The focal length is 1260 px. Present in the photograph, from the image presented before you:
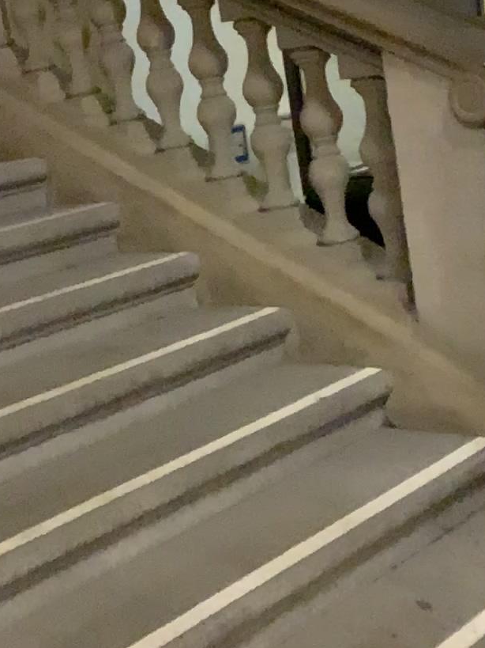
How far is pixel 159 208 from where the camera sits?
3.78 metres

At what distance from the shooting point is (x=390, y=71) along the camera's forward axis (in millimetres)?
3061

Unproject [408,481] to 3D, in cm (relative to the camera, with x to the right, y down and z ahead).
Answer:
(38, 36, 287)

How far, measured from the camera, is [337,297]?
3.38 metres

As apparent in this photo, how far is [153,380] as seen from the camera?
318 centimetres

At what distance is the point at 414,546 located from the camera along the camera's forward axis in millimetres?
2851

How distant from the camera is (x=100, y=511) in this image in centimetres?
265

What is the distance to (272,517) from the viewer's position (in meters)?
2.79

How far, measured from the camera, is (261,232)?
3.57 m

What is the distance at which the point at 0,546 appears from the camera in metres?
2.46
